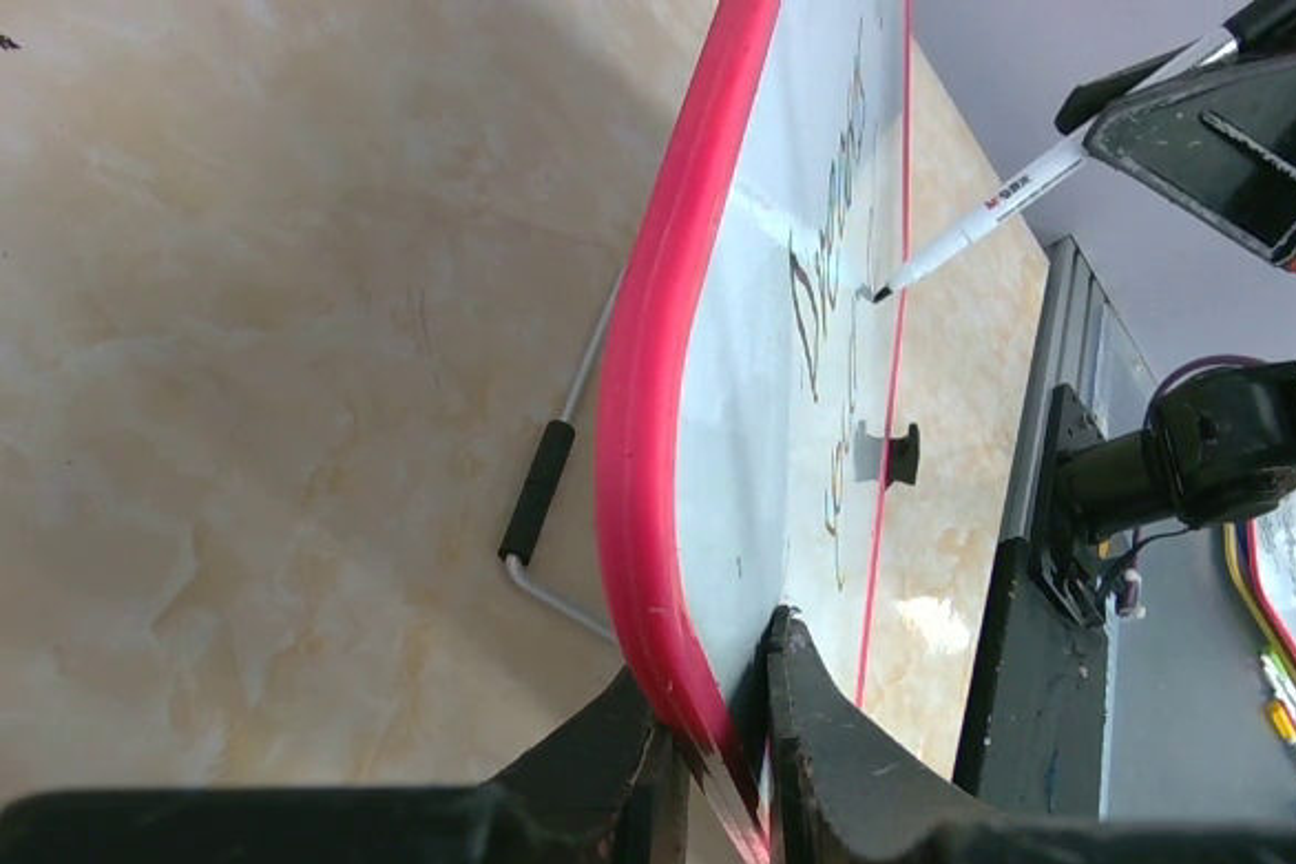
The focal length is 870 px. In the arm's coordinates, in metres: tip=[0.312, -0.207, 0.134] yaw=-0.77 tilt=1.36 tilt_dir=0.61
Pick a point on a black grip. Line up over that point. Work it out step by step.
Black grip: at (558, 440)
Going straight down, the gripper lands at: (422, 737)
Gap right in the picture ≈ 0.029 m
Gap up in the picture ≈ 0.101 m
Picture right, in the arm's axes = (cos(yaw), sin(yaw)) = (cos(-0.77), sin(-0.77)) = (0.718, -0.696)
Picture up, in the arm's axes = (-sin(yaw), cos(yaw)) = (0.696, 0.718)
Move = gap right × picture right + gap up × picture up = 0.029 × (0.718, -0.696) + 0.101 × (0.696, 0.718) = (0.091, 0.052) m
Target = tip + move = (0.312, -0.207) + (0.091, 0.052) = (0.403, -0.155) m
Length of the move = √(0.091² + 0.052²) = 0.105 m
Lined up before moving (within 0.02 m)? 0.105 ≥ 0.02, so no
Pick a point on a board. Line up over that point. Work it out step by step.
Board: at (748, 348)
Going straight down, the gripper lands at: (422, 737)
Gap right in the picture ≈ -0.033 m (measured in the arm's xy plane; from this camera angle, the point appears right of the landing spot)
Gap up in the picture ≈ 0.024 m
Picture right, in the arm's axes = (cos(yaw), sin(yaw)) = (cos(-0.77), sin(-0.77)) = (0.718, -0.696)
Picture up, in the arm's axes = (-sin(yaw), cos(yaw)) = (0.696, 0.718)
Move = gap right × picture right + gap up × picture up = -0.033 × (0.718, -0.696) + 0.024 × (0.696, 0.718) = (-0.007, 0.040) m
Target = tip + move = (0.312, -0.207) + (-0.007, 0.040) = (0.305, -0.167) m
Length of the move = √((-0.007)² + 0.040²) = 0.041 m
Lined up before moving (within 0.02 m)? 0.041 ≥ 0.02, so no
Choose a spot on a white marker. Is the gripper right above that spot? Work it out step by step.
White marker: at (1217, 45)
Going straight down, the gripper lands at: (422, 737)
Gap right in the picture ≈ 0.135 m
Gap up in the picture ≈ 0.200 m
Picture right, in the arm's axes = (cos(yaw), sin(yaw)) = (cos(-0.77), sin(-0.77)) = (0.718, -0.696)
Picture up, in the arm's axes = (-sin(yaw), cos(yaw)) = (0.696, 0.718)
Move = gap right × picture right + gap up × picture up = 0.135 × (0.718, -0.696) + 0.200 × (0.696, 0.718) = (0.236, 0.050) m
Target = tip + move = (0.312, -0.207) + (0.236, 0.050) = (0.548, -0.157) m
Length of the move = √(0.236² + 0.050²) = 0.241 m
Lined up (within 0.02 m)? 0.241 ≥ 0.02, so no
